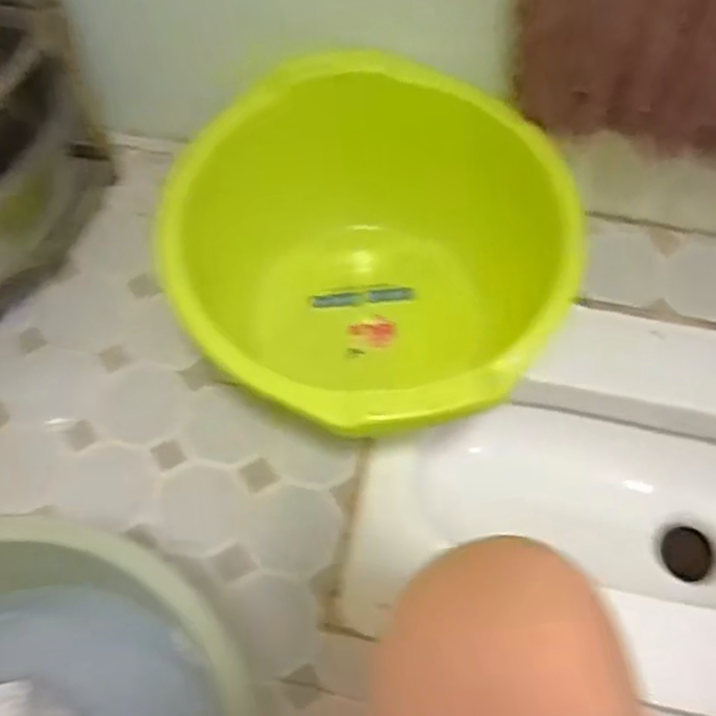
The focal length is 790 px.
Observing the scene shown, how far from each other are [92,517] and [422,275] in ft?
1.449

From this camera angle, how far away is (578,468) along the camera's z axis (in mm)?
938

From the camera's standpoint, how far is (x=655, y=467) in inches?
36.75

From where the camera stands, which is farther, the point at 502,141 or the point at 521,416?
the point at 521,416

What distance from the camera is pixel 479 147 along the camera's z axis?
0.807 metres

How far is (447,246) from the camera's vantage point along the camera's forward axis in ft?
2.832

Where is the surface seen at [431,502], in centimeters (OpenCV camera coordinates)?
(8.3, 16.4, 87.5)

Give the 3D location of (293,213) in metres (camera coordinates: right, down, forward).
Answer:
(-0.071, -0.156, 0.877)

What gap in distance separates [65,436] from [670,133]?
2.236 feet

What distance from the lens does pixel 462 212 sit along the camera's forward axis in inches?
33.13

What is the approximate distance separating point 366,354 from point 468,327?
118 millimetres

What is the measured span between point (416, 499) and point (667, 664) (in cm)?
30.0

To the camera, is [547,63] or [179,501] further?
[179,501]

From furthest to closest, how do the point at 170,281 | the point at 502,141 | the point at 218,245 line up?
the point at 218,245 → the point at 502,141 → the point at 170,281

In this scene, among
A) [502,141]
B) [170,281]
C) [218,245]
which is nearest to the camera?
[170,281]

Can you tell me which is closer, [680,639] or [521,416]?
[680,639]

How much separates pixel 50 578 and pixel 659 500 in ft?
2.289

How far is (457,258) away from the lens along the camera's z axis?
86.4 cm

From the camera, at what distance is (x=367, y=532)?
0.829 metres

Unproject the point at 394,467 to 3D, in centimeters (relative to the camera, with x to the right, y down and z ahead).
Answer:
(4.0, 12.0, 84.6)

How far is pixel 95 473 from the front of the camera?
820 mm

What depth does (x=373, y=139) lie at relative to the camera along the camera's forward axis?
82.8cm

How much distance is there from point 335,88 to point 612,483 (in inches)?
21.52
